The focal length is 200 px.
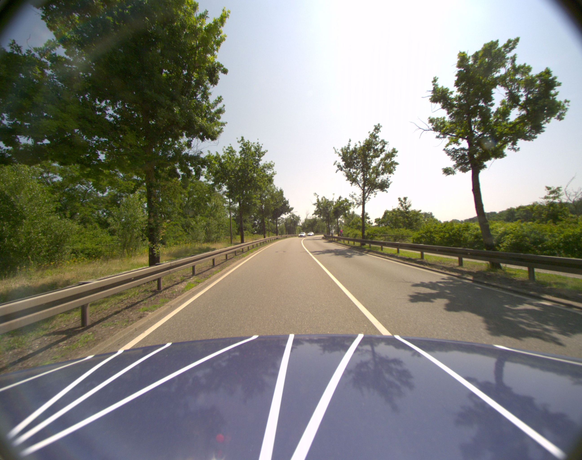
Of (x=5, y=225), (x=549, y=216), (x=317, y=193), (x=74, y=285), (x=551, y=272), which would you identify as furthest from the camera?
(x=317, y=193)

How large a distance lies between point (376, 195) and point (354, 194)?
1.94 meters

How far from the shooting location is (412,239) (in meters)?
15.5

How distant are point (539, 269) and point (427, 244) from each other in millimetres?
10371

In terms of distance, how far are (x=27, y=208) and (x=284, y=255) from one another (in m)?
12.4

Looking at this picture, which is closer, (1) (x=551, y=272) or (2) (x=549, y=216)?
(1) (x=551, y=272)

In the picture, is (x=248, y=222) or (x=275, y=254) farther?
(x=248, y=222)

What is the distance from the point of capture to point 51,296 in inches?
231

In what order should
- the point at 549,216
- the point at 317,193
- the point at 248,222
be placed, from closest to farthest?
the point at 549,216, the point at 317,193, the point at 248,222

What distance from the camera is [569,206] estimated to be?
12.0 meters

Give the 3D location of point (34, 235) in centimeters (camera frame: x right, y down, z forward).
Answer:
(-1235, 15, 979)

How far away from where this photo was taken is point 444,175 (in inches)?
275

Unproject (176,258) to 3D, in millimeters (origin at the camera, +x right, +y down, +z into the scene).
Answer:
(-7614, 1709, 13500)

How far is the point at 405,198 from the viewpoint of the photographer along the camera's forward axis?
22.8 m

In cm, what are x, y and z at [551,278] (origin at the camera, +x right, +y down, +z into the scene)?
(539, 95, 424)

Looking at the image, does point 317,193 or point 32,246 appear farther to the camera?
point 317,193

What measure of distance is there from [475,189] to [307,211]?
71.1 meters

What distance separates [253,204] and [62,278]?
12848 mm

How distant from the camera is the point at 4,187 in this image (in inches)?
362

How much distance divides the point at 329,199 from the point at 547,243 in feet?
107

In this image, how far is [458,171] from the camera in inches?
265

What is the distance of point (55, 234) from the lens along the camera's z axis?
397 inches

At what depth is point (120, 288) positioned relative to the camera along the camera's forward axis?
372 cm
